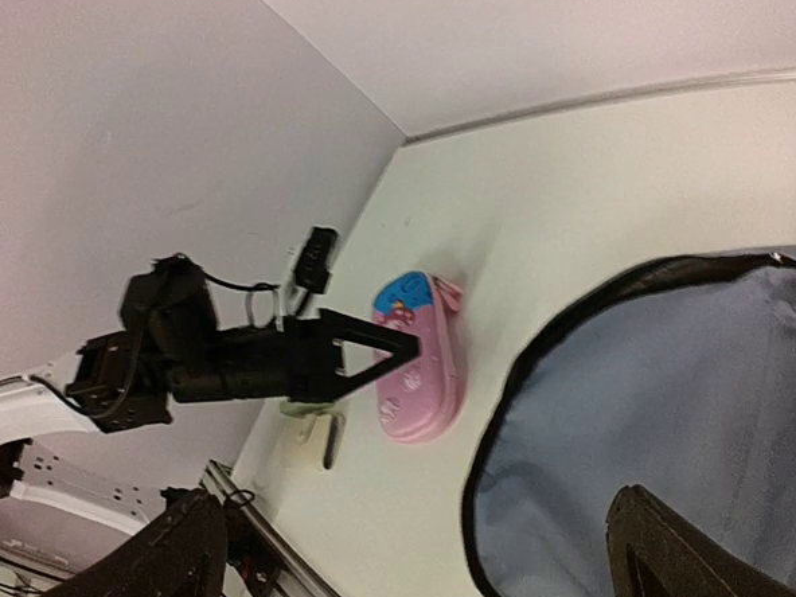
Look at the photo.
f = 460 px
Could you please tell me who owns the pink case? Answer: The photo can't show that.
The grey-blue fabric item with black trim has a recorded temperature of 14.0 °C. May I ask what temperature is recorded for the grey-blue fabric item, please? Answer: 14.0 °C
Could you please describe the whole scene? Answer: A black robotic arm with an open gripper reaches over a white surface where a rounded pink case with a blue end is lying. A large piece of grey-blue fabric with black trim lies on the right, and a few small items sit behind the arm. Plain pale walls surround the surface, and dark jaw tips show at the bottom edge.
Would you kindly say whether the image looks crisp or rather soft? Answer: Rather soft and slightly blurry.
distance from fingertips to the point at (x=699, y=418)? Use cm. Answer: 23.9 cm
